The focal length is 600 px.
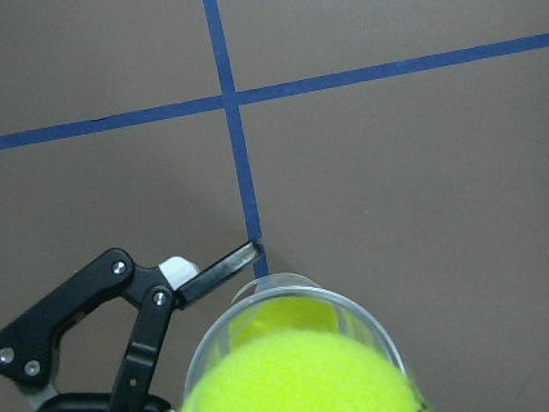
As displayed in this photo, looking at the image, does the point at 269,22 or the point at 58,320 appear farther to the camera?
the point at 269,22

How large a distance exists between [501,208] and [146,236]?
24.8 centimetres

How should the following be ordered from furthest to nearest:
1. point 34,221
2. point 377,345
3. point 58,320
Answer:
point 34,221 → point 58,320 → point 377,345

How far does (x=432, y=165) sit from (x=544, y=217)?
0.085 meters

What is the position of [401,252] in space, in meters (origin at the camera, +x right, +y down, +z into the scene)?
(0.087, 0.032, 0.419)

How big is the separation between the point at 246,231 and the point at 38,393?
0.208m

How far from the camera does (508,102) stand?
426 mm

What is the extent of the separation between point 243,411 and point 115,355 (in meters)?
0.305

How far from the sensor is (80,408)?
0.734 ft

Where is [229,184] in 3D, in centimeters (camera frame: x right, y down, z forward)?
(-3.2, -1.6, 41.9)

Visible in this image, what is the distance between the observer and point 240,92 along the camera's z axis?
42.3 centimetres

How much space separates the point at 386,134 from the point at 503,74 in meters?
0.095

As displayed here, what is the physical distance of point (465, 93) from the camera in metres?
0.426

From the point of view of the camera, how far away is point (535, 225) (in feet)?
1.383

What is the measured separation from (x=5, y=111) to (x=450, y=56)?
0.322 meters

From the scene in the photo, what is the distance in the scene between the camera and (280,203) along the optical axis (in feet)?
1.374

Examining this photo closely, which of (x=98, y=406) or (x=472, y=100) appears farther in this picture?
(x=472, y=100)

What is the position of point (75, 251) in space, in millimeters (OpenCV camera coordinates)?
(-139, 31, 414)

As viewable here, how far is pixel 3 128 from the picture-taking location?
1.370 feet

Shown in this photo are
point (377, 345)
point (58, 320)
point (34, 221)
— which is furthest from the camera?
point (34, 221)

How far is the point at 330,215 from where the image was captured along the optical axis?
0.419 meters

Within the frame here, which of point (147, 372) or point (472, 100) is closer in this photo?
point (147, 372)

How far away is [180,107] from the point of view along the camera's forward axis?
421mm
